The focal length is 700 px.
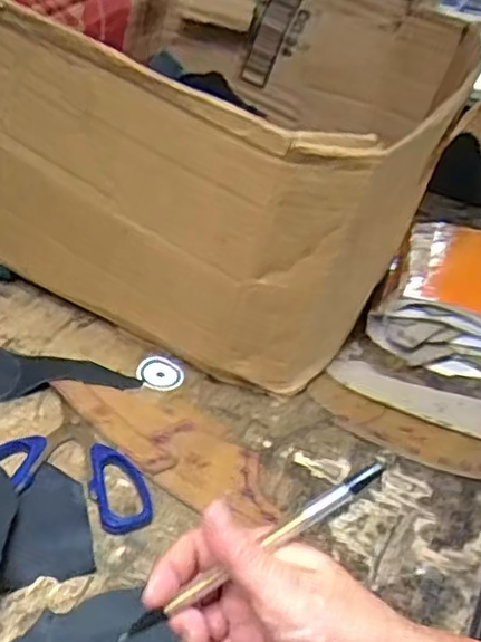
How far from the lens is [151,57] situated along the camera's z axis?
33.40 inches

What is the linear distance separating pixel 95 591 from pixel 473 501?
29.3cm

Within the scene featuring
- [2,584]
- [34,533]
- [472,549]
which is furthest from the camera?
[472,549]

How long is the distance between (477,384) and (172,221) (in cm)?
31.9

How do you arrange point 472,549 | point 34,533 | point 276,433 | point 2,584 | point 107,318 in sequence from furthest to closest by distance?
point 107,318, point 276,433, point 472,549, point 34,533, point 2,584

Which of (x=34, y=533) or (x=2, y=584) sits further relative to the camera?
(x=34, y=533)

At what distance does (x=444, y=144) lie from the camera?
0.612 meters

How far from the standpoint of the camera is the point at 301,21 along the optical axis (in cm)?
83.0

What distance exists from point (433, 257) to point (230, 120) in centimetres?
35.2

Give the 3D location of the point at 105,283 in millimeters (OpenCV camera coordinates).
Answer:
(-113, -29, 581)

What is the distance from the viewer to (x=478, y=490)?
0.549 m

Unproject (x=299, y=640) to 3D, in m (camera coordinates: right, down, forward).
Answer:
(0.025, 0.135, 0.285)

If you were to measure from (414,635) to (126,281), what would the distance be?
356mm

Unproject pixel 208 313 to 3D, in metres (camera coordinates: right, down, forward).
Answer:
(-0.027, -0.003, 0.551)

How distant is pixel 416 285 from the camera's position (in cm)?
69.6

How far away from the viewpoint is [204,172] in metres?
0.493

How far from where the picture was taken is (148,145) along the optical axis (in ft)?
1.655

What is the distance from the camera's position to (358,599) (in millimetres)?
301

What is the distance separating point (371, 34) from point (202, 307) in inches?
15.96

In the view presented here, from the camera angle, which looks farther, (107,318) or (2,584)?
(107,318)

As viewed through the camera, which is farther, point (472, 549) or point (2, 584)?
point (472, 549)

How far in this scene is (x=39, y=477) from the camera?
47.1cm

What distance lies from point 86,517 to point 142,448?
0.076 meters
